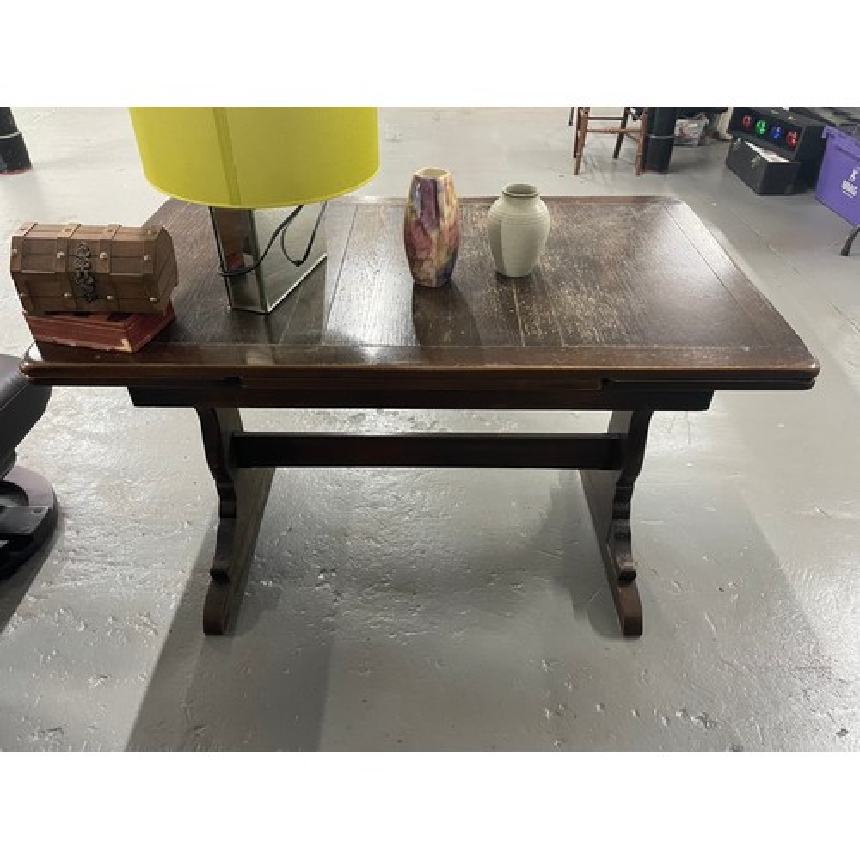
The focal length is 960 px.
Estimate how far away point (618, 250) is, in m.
1.947
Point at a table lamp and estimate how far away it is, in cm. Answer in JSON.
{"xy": [260, 183], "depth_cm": 150.5}
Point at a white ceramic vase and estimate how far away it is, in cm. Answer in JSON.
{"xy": [518, 229], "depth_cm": 176.2}
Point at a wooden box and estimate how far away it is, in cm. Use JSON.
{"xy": [93, 269], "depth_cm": 157.5}
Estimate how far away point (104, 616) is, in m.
2.087
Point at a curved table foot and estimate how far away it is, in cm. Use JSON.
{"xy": [231, 516], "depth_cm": 215.2}
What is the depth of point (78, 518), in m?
2.328
